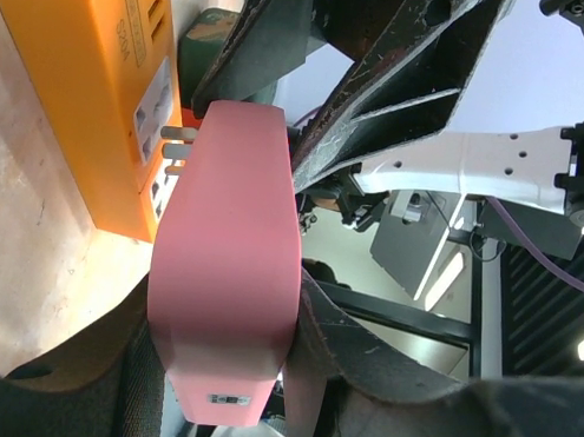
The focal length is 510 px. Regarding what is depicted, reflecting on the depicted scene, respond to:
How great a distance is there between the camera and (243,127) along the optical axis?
16.3 centimetres

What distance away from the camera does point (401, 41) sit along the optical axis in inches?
6.69

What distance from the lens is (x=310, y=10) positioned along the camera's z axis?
0.215 meters

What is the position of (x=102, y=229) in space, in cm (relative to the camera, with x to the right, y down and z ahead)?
(-9.5, 0.5, 24.6)

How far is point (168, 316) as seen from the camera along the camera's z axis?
0.100m

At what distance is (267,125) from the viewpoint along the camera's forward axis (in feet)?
0.552

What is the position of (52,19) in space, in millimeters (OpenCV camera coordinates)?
(-66, -55, 132)

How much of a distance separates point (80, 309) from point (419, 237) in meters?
1.054

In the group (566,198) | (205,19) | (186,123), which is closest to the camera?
(186,123)

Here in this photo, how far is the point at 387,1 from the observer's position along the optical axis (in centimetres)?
20.9

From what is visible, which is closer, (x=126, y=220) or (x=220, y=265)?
(x=220, y=265)

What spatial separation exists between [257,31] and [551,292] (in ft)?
14.765

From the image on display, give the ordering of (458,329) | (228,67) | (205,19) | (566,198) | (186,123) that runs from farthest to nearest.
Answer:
(458,329) → (566,198) → (205,19) → (186,123) → (228,67)

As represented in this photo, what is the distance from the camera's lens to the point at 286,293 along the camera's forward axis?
10.2 cm

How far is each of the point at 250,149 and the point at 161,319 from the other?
0.208 ft

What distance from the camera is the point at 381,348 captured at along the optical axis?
0.089 m

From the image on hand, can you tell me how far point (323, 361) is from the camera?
8.4 cm

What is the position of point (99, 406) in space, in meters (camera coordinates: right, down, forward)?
(-0.023, 0.023, 0.060)

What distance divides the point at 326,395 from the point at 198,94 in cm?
14.7

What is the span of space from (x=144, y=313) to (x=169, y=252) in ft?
0.048

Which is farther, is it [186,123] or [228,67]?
[186,123]

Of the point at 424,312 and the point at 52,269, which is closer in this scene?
the point at 52,269

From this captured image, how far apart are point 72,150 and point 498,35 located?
721 mm
